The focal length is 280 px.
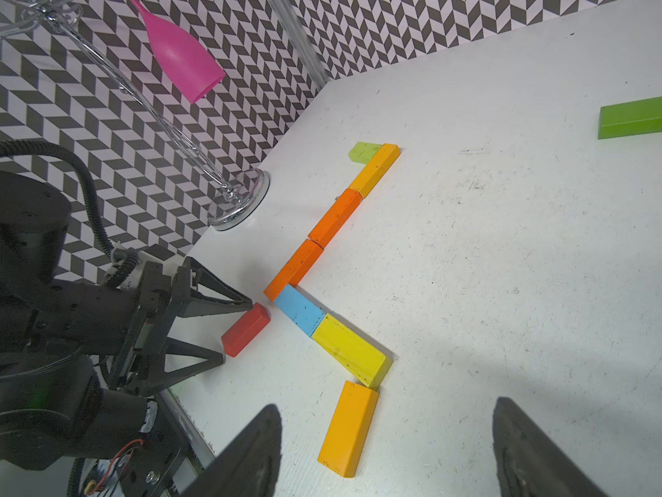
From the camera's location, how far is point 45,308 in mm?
251

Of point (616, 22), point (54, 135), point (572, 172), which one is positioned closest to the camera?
point (572, 172)

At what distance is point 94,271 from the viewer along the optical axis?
2.008ft

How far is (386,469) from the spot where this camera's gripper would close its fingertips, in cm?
14.1

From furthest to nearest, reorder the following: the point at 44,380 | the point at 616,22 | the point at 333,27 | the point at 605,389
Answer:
1. the point at 333,27
2. the point at 616,22
3. the point at 44,380
4. the point at 605,389

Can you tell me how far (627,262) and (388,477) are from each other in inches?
9.04

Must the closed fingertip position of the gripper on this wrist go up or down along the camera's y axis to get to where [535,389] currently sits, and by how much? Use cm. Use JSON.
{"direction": "down", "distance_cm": 3.5}

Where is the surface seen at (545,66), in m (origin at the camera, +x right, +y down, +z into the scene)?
(0.295, -0.234, 0.354)

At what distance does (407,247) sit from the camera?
0.300 metres

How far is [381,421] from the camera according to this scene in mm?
213

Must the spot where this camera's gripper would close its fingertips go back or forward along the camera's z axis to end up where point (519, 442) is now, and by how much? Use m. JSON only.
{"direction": "back", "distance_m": 0.026}

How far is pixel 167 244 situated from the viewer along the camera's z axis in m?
0.666

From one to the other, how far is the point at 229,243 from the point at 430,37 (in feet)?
1.768

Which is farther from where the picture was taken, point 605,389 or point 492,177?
point 492,177

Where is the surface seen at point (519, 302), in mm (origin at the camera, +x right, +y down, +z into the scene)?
(153, 41, 205)

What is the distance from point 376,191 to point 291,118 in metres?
0.534

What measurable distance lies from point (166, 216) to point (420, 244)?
582 millimetres

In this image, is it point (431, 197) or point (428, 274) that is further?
point (431, 197)

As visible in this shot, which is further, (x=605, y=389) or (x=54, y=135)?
(x=54, y=135)

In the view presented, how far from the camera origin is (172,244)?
67.4 centimetres

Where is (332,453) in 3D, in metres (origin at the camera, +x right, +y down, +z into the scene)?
(0.002, 0.147, 0.211)

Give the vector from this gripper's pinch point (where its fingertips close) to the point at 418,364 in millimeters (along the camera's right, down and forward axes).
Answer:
(57, 36, 131)

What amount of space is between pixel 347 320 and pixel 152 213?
0.544 metres

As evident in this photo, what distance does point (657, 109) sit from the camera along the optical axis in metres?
0.218

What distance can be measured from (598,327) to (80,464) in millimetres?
542

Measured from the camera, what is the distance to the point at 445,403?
0.195 metres

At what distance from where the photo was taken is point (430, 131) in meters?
0.403
